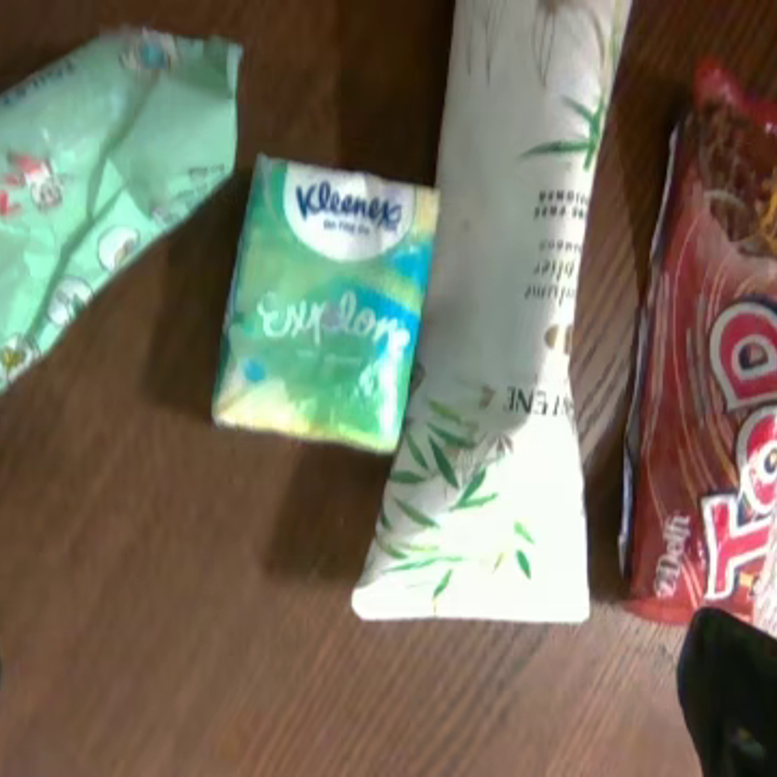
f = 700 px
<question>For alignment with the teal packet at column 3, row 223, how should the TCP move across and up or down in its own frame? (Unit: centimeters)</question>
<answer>Left by 7.8 centimeters, then up by 3.8 centimeters.</answer>
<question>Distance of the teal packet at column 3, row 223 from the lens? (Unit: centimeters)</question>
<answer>Roughly 16.3 centimeters.</answer>
